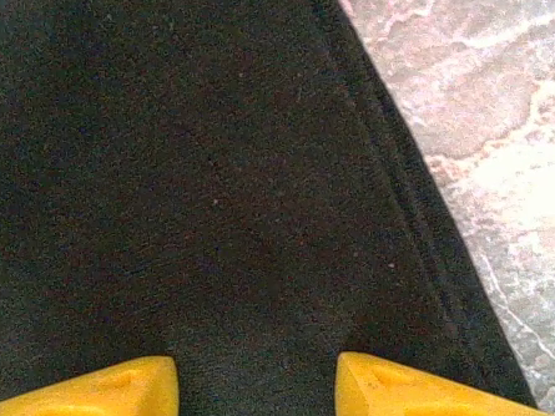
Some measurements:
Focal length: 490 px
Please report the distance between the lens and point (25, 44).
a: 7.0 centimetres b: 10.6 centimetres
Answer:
a: 7.0 centimetres
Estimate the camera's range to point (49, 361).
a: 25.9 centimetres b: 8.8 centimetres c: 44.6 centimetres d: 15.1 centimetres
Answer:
b: 8.8 centimetres
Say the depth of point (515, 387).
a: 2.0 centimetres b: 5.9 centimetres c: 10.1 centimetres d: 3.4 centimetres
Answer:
c: 10.1 centimetres
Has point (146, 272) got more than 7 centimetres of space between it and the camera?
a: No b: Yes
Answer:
b: Yes
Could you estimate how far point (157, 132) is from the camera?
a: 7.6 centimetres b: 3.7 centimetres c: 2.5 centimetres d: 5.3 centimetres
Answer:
a: 7.6 centimetres
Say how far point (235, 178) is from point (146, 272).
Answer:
2.3 centimetres
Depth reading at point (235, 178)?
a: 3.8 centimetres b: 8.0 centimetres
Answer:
b: 8.0 centimetres
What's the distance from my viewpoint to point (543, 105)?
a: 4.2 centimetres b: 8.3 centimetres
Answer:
b: 8.3 centimetres
